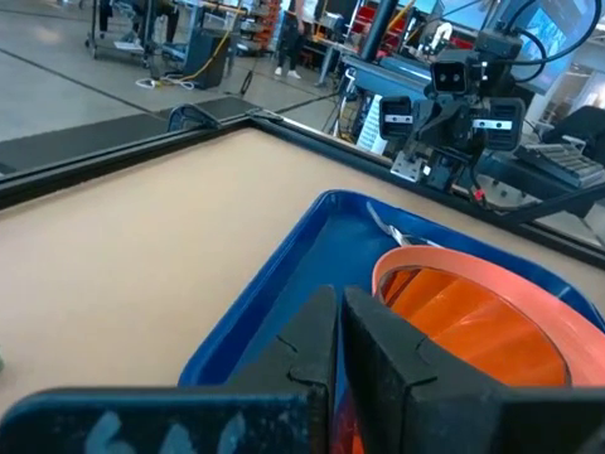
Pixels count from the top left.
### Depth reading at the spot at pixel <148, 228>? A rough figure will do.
404 millimeters

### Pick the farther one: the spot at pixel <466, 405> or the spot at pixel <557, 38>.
the spot at pixel <557, 38>

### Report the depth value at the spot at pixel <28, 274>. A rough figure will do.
301 millimeters

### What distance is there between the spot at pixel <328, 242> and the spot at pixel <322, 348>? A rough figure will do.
413 millimeters

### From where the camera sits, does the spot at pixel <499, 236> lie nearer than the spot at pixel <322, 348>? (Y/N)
N

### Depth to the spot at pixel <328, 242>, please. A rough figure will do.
481 millimeters

